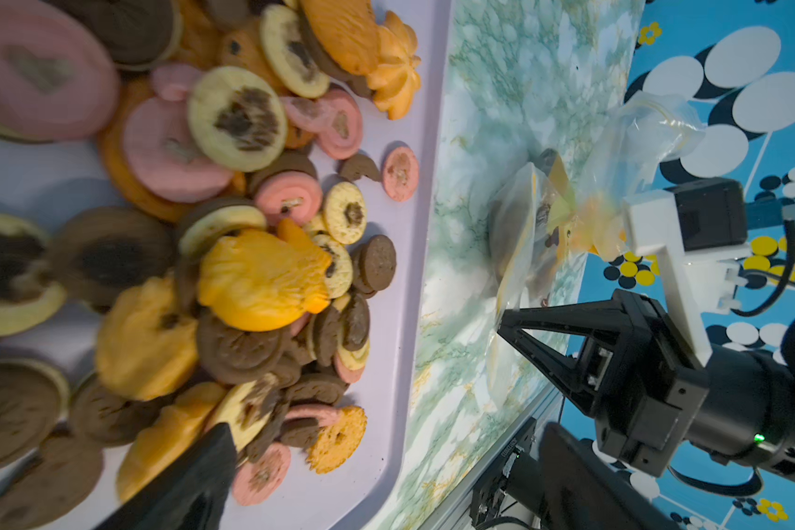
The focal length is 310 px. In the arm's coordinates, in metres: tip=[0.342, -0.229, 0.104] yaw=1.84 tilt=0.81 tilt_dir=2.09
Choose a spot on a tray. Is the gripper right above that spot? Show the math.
Tray: at (50, 179)
Where the gripper would land: (284, 360)
Gap right in the image ≈ -0.055 m
Gap up in the image ≈ 0.071 m
Image right, in the arm's axes = (cos(yaw), sin(yaw)) = (cos(1.84), sin(1.84)) = (-0.266, 0.964)
Image up, in the arm's axes = (-sin(yaw), cos(yaw)) = (-0.964, -0.266)
Move = gap right × image right + gap up × image up = -0.055 × (-0.266, 0.964) + 0.071 × (-0.964, -0.266) = (-0.054, -0.072) m
New position = tip + move = (0.342, -0.229) + (-0.054, -0.072) = (0.288, -0.301) m
Distance to move = √((-0.054)² + (-0.072)²) = 0.090 m
Lined up (within 0.02 m)? 0.090 ≥ 0.02, so no
